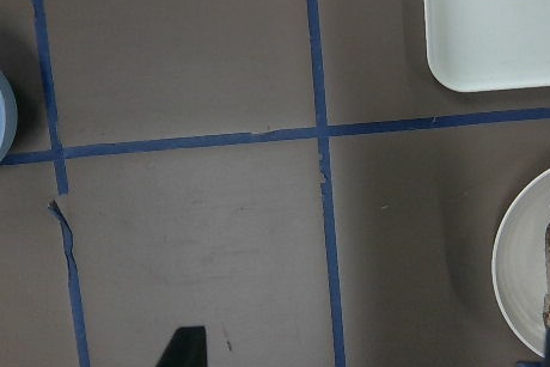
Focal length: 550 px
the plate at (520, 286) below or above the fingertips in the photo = above
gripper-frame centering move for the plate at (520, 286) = right by 16.4 centimetres, down by 11.2 centimetres
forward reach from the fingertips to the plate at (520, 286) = 33.8 centimetres
